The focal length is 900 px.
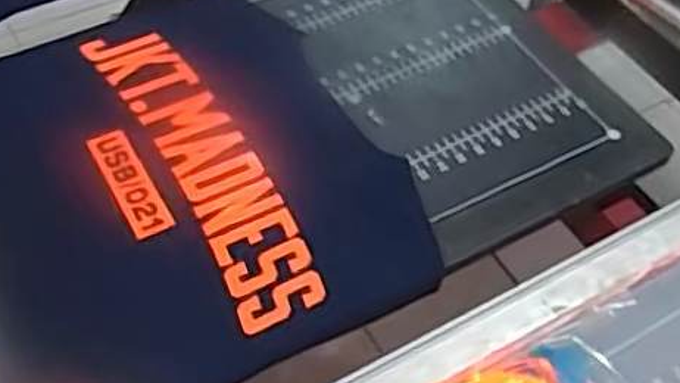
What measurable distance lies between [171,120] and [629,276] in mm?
403

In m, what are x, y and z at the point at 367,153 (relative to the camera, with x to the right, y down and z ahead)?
(0.024, -0.033, 0.783)

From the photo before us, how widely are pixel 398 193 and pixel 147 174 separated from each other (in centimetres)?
21.2

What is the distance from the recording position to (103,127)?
78.1cm

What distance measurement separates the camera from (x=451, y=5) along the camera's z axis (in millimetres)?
900

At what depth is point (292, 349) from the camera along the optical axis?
68.1 cm

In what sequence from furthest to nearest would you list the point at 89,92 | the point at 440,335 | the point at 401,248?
the point at 89,92, the point at 401,248, the point at 440,335

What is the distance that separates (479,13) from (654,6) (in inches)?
7.25

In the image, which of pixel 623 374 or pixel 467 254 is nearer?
pixel 623 374

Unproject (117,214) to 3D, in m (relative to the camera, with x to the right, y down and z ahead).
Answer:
(-0.181, 0.018, 0.727)

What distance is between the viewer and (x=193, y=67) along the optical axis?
834 mm

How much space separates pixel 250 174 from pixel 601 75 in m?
0.36

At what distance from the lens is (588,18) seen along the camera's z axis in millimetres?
955

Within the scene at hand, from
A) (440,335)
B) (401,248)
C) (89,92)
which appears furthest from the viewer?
(89,92)

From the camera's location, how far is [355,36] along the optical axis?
2.885 ft

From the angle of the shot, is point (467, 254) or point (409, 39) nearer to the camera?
point (467, 254)

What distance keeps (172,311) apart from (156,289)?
1.00 inches

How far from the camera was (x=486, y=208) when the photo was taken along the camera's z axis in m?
0.76

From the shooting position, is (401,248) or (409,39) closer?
(401,248)

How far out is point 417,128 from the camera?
801 millimetres

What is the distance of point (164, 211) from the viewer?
73.5 centimetres

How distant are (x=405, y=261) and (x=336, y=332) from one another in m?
0.08

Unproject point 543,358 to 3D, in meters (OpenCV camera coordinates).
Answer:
(0.150, 0.122, 0.675)
